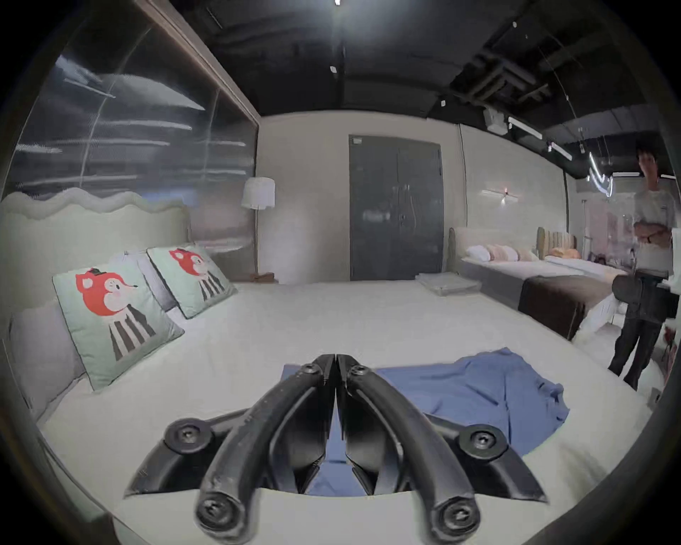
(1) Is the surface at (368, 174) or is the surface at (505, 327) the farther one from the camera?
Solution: the surface at (368, 174)
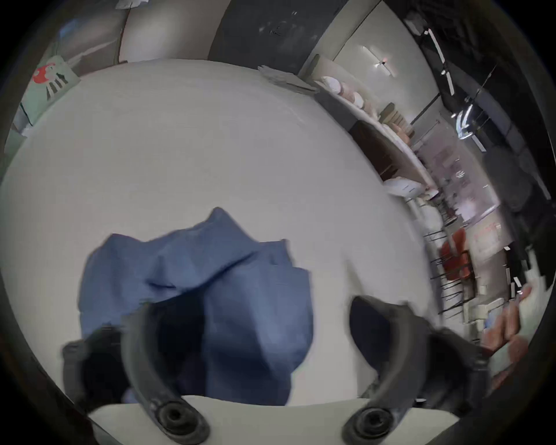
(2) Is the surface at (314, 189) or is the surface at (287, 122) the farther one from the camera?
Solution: the surface at (287, 122)
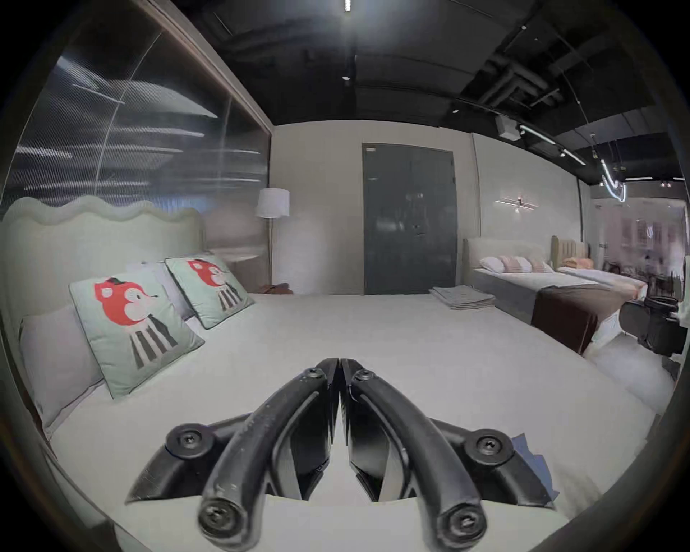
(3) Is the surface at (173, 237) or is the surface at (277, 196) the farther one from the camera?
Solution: the surface at (277, 196)
